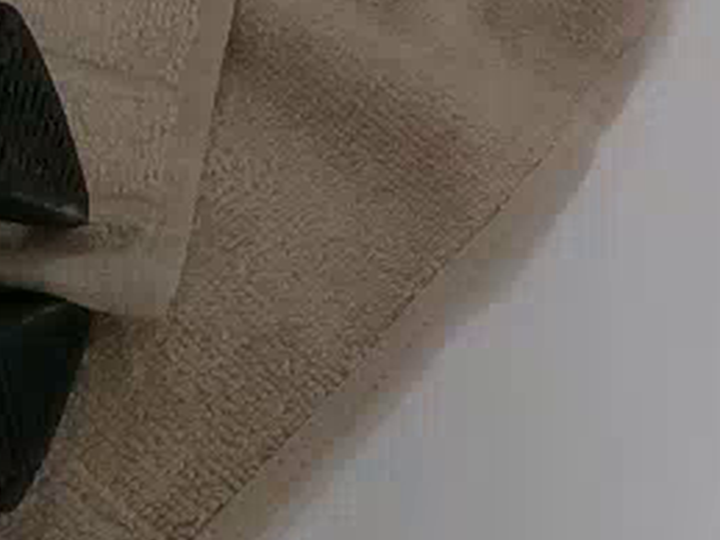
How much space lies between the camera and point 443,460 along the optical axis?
213mm

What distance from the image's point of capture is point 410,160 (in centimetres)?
23.8

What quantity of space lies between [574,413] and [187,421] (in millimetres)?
79

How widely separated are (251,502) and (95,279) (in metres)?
0.048

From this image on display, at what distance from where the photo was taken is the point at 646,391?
0.234m

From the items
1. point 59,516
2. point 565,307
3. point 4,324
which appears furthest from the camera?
point 565,307

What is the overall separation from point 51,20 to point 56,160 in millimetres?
66

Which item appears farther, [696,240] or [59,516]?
[696,240]

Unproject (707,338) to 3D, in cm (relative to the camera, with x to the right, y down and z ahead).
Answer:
(7.9, 1.6, 24.5)

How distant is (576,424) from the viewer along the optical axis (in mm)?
225

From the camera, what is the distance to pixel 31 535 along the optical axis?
18.9cm

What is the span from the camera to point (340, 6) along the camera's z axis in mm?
253

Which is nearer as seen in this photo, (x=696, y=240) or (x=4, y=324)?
(x=4, y=324)

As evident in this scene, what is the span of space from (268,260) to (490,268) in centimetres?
4.8

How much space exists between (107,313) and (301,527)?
0.052 meters

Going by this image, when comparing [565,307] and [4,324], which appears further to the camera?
[565,307]

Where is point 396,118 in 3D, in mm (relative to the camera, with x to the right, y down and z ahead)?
(8, -33, 241)

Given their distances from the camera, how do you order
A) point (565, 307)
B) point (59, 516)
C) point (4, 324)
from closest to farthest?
1. point (4, 324)
2. point (59, 516)
3. point (565, 307)

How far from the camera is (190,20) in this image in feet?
0.764

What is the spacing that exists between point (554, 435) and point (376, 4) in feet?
0.355

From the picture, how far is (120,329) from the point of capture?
0.210m

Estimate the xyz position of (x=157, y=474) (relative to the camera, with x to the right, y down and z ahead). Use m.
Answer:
(-0.036, 0.036, 0.199)

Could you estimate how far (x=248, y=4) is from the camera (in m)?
0.249
